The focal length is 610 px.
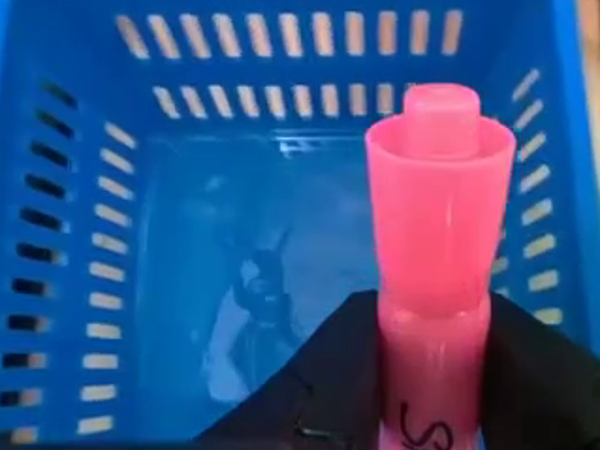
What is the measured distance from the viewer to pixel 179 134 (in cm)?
17.0

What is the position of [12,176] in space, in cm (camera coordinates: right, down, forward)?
(-5.5, -0.9, 12.4)

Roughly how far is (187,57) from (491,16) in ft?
0.229

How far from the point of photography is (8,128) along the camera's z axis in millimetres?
123

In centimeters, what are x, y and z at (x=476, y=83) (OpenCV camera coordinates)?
(4.2, -3.3, 13.9)

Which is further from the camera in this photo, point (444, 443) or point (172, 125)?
point (172, 125)

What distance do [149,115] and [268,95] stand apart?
0.105 ft

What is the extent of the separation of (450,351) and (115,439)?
0.323 feet

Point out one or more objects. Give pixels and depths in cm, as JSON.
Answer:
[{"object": "blue bin", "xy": [51, 155], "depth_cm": 13.6}, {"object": "pink marker", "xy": [431, 279], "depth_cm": 7.8}]

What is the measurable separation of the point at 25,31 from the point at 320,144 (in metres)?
0.073

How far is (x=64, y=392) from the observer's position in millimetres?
137

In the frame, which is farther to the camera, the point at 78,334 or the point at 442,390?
the point at 78,334

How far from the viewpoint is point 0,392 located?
0.396ft

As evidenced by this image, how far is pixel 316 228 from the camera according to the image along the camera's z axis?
0.161m

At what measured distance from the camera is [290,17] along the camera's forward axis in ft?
0.425

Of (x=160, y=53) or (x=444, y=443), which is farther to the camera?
(x=160, y=53)

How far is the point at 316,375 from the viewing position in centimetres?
7.3

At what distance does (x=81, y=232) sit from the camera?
0.473 feet
